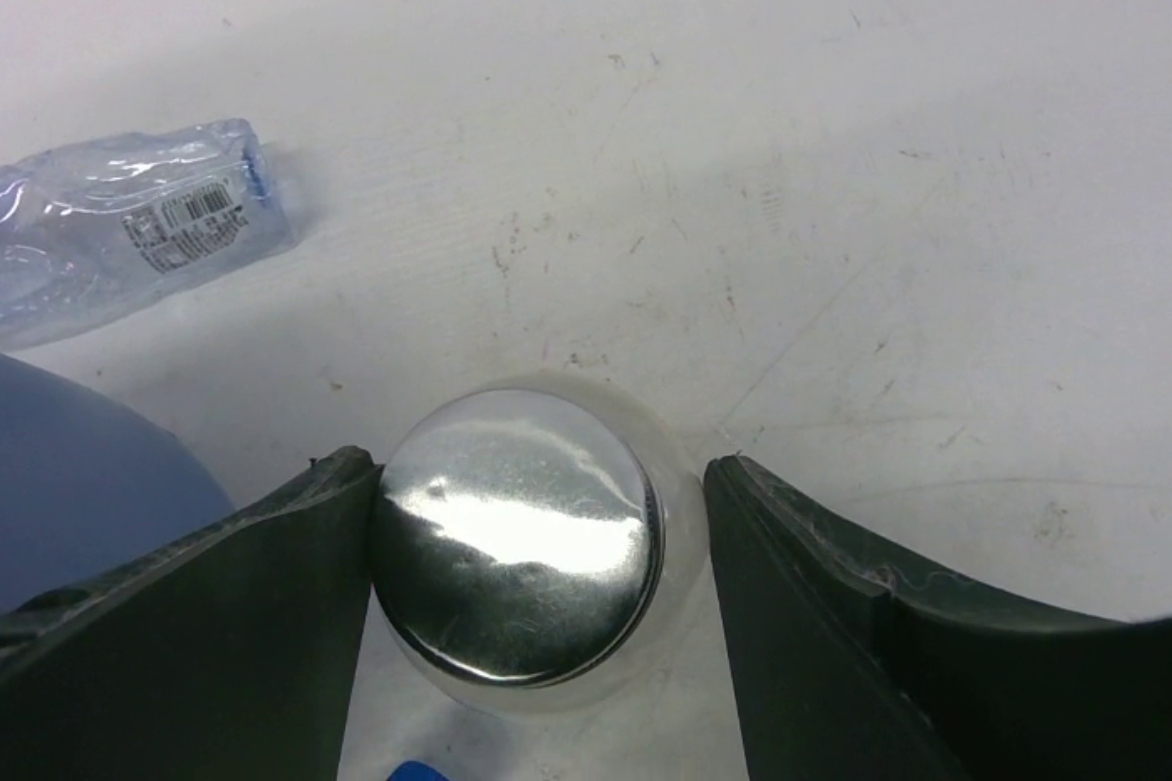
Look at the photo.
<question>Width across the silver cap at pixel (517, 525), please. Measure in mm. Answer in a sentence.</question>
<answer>The silver cap at pixel (517, 525) is approximately 51 millimeters in width.</answer>
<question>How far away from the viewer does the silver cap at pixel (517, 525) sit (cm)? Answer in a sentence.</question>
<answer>From the lens, the silver cap at pixel (517, 525) is about 12.5 centimeters away.</answer>
